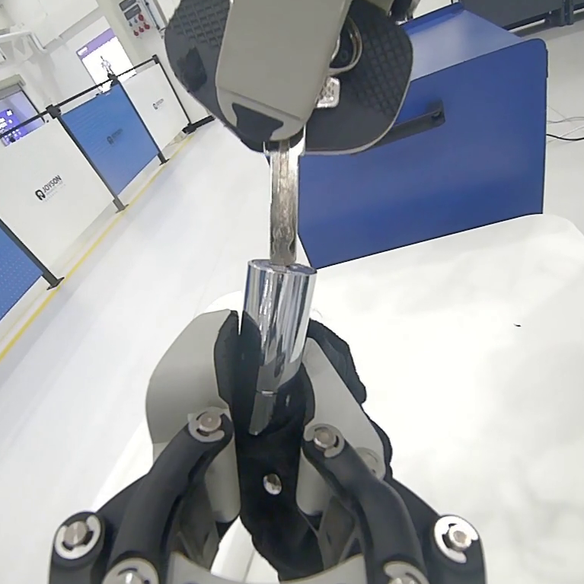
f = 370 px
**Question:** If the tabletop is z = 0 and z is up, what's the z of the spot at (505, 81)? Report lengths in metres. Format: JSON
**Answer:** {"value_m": 0.183}

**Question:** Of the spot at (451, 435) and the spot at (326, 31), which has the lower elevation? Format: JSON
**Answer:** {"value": "spot at (451, 435)"}

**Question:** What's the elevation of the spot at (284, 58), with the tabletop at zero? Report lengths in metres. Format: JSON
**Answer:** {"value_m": 0.342}

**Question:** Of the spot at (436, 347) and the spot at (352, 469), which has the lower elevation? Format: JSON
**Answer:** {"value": "spot at (436, 347)"}

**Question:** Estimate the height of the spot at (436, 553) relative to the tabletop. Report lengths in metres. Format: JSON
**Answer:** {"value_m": 0.265}

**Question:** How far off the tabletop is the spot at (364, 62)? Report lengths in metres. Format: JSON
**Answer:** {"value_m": 0.334}

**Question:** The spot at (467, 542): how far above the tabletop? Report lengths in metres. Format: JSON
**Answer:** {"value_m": 0.262}

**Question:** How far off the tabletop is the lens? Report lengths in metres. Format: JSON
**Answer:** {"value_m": 0.348}

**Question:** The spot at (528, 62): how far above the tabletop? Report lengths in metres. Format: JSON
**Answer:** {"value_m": 0.197}

